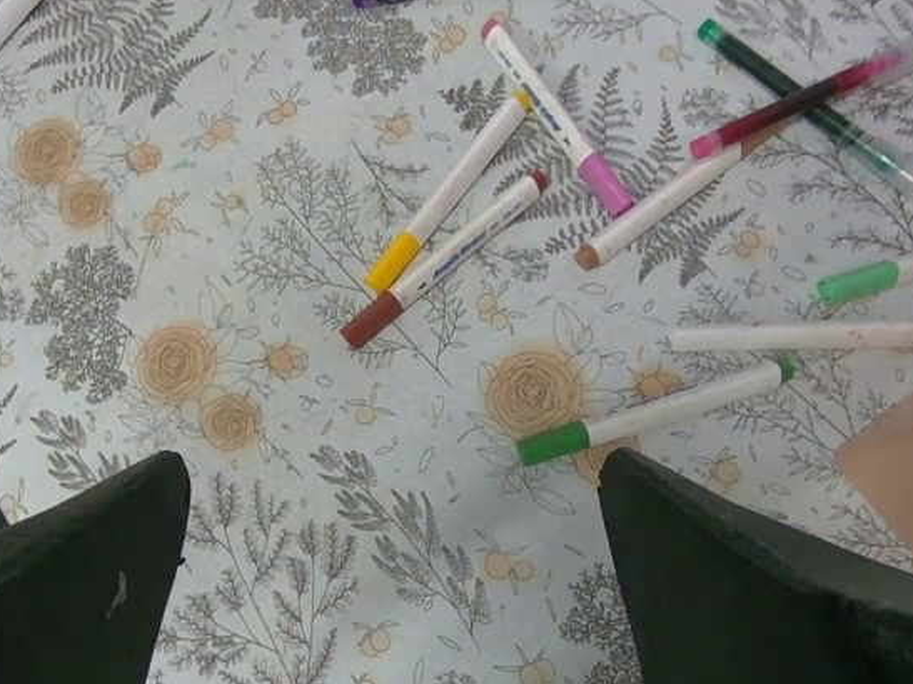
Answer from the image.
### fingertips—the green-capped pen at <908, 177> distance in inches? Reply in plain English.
Right now, the green-capped pen at <908, 177> is 12.4 inches from the gripper tips.

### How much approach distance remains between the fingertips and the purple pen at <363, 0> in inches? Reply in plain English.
Moving straight along its axis, the tool tip reaches the level of the purple pen at <363, 0> after 12.7 inches.

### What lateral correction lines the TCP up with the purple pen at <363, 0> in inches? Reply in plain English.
Laterally, the purple pen at <363, 0> lies away from the gripper tips by 0.7 inches to the left.

